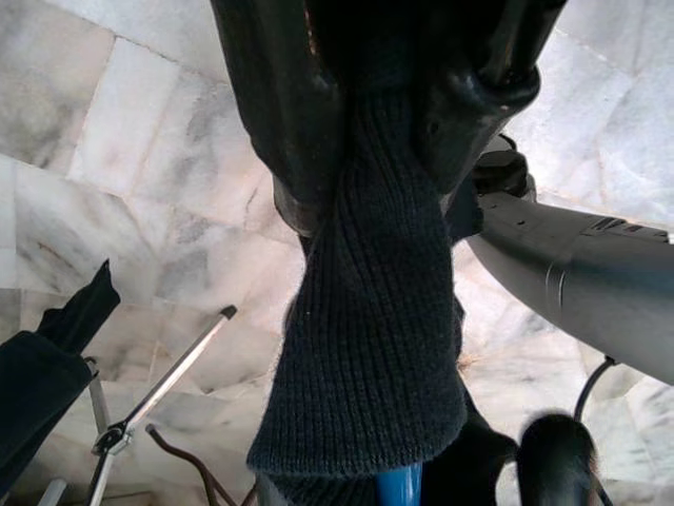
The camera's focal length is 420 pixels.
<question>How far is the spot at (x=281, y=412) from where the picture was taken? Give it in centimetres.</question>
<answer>7</answer>
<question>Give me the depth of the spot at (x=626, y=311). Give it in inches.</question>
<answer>9</answer>
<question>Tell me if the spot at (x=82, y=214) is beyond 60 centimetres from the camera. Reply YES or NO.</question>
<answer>YES</answer>
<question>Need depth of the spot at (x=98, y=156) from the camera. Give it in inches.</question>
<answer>32</answer>
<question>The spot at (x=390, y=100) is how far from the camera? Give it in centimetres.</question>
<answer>6</answer>
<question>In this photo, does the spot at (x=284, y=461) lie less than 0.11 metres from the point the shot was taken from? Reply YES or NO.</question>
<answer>YES</answer>
